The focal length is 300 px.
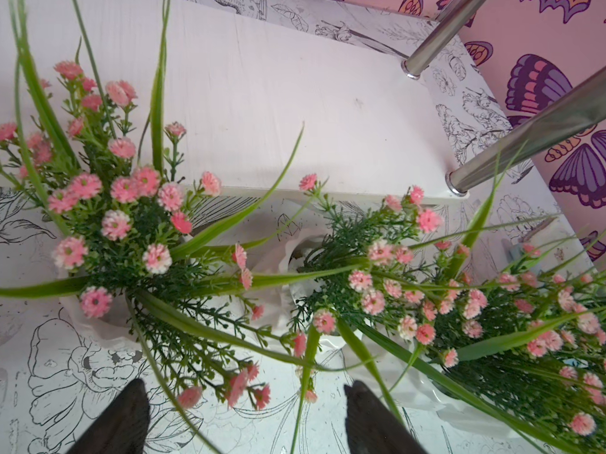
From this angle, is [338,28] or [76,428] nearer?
[76,428]

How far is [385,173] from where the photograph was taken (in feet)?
1.074

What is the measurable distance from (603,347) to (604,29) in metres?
0.600

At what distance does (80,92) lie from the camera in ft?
0.376

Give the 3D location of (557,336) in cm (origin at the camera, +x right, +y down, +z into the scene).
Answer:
(13.6, 5.6, 19.2)

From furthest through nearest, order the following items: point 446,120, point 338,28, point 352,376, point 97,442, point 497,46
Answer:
point 497,46
point 446,120
point 338,28
point 352,376
point 97,442

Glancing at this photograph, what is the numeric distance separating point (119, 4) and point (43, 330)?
264 mm

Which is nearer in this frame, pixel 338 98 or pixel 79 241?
pixel 79 241

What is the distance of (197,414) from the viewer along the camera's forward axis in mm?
221

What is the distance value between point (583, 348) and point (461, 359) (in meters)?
0.060

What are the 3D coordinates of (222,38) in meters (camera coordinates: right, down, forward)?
(-0.082, -0.177, 0.289)

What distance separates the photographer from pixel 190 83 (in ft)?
0.818

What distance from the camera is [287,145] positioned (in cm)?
27.7

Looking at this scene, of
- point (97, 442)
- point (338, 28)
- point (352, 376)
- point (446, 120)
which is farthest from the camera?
point (446, 120)

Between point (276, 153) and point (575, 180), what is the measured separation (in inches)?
24.51

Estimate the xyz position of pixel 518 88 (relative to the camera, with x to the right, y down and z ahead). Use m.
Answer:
(0.410, -0.253, 0.670)

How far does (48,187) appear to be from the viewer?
0.101 metres

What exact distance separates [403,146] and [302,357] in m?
0.281

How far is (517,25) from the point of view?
2.158 ft

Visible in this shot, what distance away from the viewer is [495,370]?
0.220 metres

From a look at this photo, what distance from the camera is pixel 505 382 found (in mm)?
213

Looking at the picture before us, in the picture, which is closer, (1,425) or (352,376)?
(1,425)
